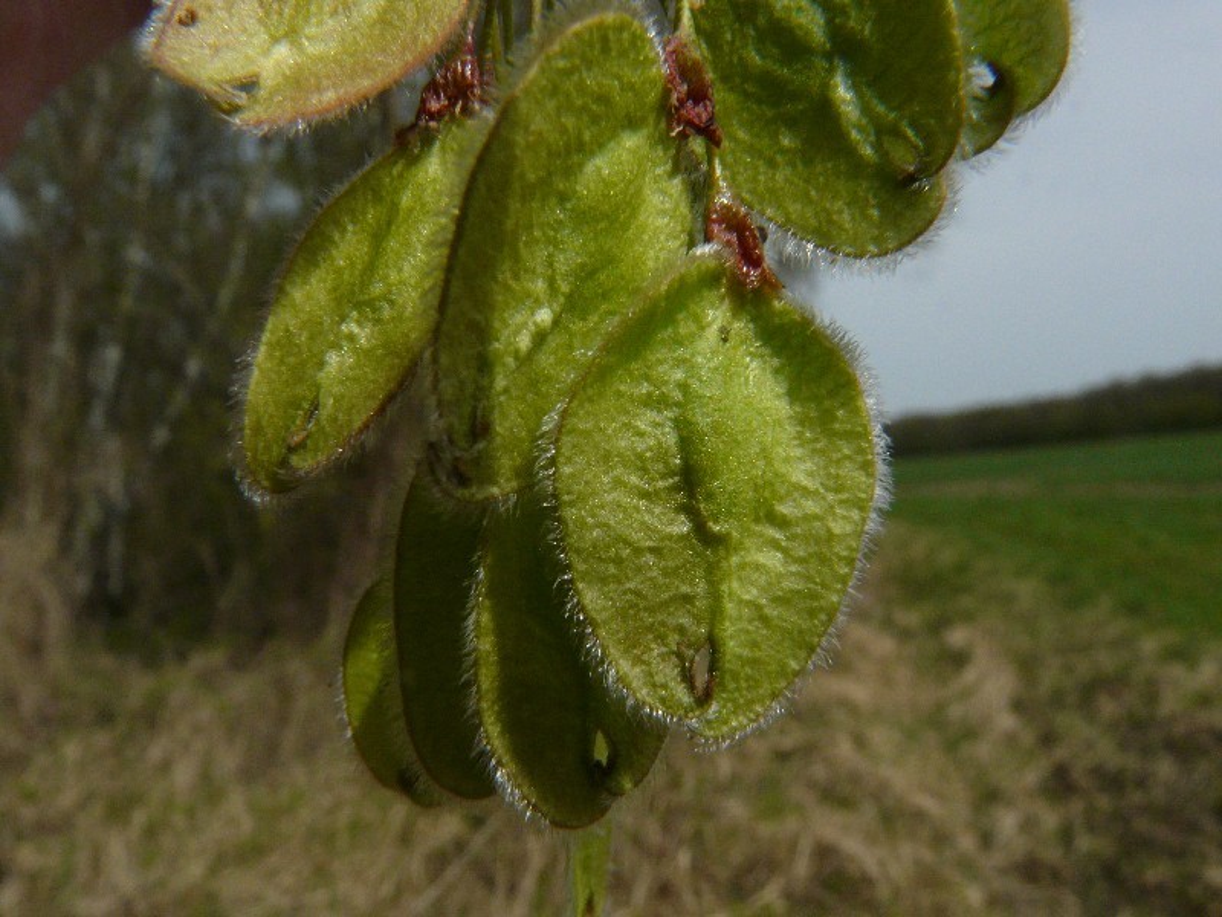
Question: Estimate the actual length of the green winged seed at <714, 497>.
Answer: 0.013 m end to end.

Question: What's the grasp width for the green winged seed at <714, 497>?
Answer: Something like 0.009 m.

